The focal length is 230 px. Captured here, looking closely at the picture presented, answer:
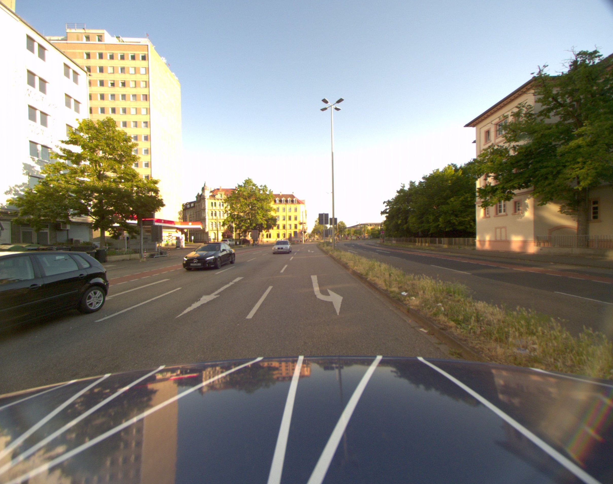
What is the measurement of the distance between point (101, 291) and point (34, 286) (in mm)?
1454

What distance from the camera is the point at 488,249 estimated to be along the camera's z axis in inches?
872

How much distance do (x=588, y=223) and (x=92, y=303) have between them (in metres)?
28.5

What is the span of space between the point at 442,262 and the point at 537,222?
31.9 ft

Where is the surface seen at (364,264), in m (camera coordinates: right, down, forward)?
(2.71, 1.06, 10.94)

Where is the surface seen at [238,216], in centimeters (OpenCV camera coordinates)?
(-1839, -676, 6184)

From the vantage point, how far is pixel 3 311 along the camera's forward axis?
11.5ft

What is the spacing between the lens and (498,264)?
13692mm

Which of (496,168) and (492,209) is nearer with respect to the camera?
(496,168)

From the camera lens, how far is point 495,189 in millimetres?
17462

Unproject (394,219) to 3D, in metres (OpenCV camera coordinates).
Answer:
(14.70, -3.76, 39.27)

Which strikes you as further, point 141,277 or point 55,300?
point 141,277

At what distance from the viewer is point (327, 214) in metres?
55.8

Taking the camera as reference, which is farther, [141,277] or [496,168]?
[496,168]

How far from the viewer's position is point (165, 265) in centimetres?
1667

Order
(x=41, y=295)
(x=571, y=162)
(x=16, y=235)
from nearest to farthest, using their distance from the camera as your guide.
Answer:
(x=41, y=295) < (x=571, y=162) < (x=16, y=235)

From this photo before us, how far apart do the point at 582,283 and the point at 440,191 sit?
2598 cm

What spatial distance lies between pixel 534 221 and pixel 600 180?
4154 mm

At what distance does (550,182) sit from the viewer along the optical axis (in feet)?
47.5

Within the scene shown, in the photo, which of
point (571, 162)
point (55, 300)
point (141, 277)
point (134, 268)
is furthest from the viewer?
point (134, 268)

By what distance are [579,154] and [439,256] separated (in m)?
9.63

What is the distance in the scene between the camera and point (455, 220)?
28341 millimetres

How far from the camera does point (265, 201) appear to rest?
189ft
